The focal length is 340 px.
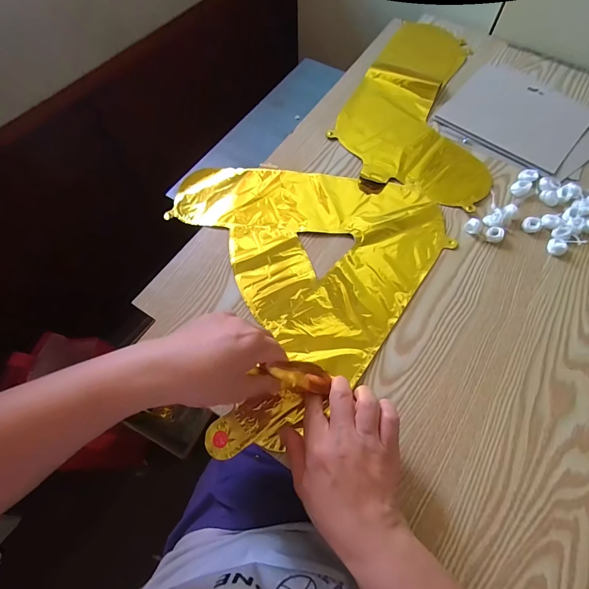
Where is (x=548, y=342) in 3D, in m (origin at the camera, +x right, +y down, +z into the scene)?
(0.287, 0.054, 0.381)

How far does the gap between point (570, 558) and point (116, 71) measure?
1.085 m

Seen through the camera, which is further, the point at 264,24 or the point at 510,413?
the point at 264,24

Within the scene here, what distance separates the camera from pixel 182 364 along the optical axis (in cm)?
23.8

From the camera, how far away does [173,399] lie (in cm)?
24.4

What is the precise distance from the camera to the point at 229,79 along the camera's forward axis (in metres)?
0.968

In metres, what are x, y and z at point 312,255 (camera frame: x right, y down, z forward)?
(0.024, -0.050, 0.434)

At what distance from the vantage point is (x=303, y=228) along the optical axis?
0.450m

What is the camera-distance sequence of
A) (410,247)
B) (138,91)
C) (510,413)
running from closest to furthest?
(510,413)
(410,247)
(138,91)

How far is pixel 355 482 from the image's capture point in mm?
263

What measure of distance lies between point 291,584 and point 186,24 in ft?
3.602

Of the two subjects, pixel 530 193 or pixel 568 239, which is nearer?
pixel 568 239

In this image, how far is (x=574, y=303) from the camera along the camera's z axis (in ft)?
1.321

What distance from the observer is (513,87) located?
0.576 m

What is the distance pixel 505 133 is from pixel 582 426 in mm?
426

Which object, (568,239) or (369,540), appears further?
(568,239)

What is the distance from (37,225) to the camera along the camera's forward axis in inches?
36.37

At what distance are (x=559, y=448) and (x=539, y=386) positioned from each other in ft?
0.197

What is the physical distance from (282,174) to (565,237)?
0.385 m

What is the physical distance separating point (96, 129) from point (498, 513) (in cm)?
102.4

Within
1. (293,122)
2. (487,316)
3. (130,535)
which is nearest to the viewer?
(487,316)

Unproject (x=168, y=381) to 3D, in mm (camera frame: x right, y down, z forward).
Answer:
(-88, 60, 235)

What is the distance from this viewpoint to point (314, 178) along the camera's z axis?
493 millimetres
